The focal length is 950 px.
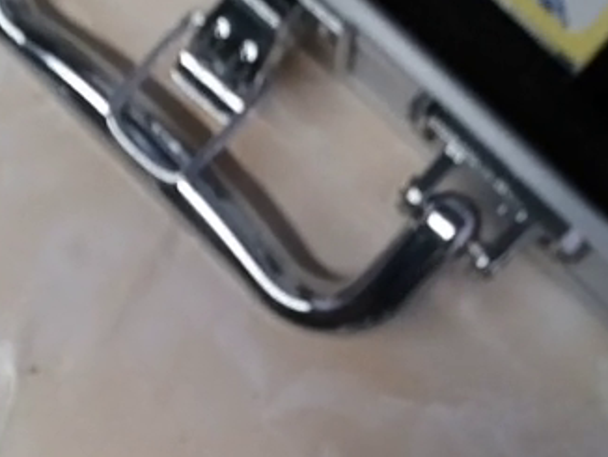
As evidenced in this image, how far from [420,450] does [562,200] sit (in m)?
0.054

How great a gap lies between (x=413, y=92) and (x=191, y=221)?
0.145 ft

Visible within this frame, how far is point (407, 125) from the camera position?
0.164 meters

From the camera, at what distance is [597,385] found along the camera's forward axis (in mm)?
169

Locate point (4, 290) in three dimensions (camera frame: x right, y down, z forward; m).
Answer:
(-0.055, 0.011, 0.169)

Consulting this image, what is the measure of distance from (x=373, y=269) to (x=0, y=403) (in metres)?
0.072

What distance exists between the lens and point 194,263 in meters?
0.171

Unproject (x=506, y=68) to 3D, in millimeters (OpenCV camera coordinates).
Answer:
(32, -25, 146)

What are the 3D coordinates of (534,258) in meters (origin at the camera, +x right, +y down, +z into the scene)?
(0.042, 0.005, 0.172)

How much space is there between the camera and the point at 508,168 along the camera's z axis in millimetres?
142

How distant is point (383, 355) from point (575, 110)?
55 mm

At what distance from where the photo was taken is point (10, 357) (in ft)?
0.548

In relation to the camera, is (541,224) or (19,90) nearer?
(541,224)

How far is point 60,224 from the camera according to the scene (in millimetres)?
171

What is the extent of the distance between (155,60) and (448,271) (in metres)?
0.064

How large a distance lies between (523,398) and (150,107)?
85 mm

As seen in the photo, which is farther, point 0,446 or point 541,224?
point 0,446

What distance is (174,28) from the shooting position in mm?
163

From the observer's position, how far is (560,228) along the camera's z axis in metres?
0.142

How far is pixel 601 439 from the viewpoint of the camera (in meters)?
0.168
